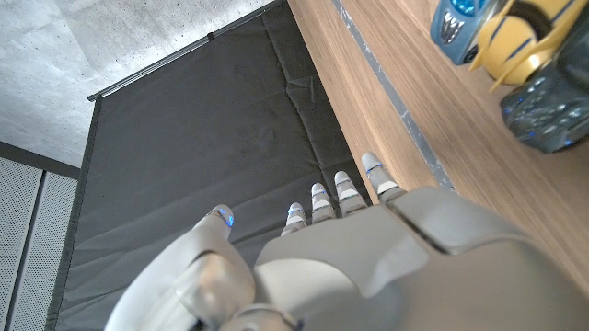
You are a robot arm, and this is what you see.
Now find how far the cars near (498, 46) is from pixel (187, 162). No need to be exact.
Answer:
As the crow flies, pixel (187, 162) to the cars near (498, 46) is 69 cm.
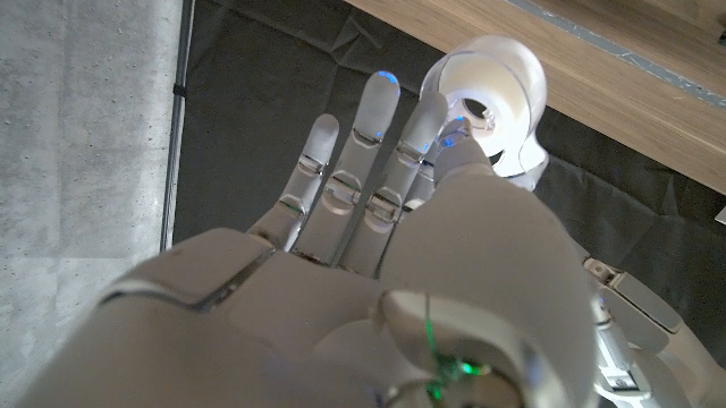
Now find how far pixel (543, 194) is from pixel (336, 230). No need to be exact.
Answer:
As the crow flies, pixel (336, 230) to pixel (543, 194) is 65 cm.
